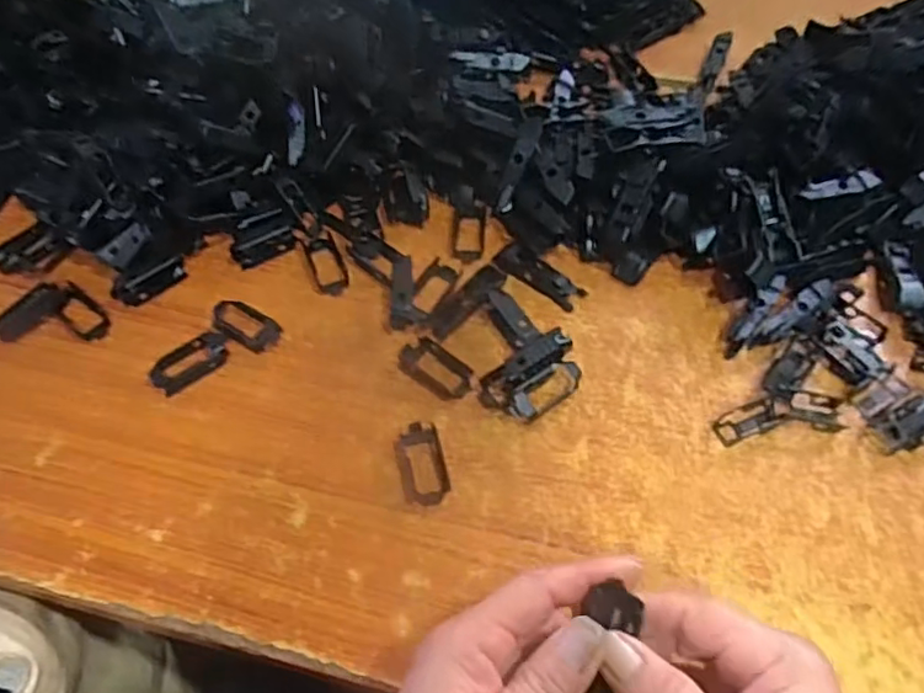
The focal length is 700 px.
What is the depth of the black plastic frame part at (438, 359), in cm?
43.4
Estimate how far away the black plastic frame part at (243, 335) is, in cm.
45.2
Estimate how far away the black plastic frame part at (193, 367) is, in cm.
43.7
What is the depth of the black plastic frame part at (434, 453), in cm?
40.0
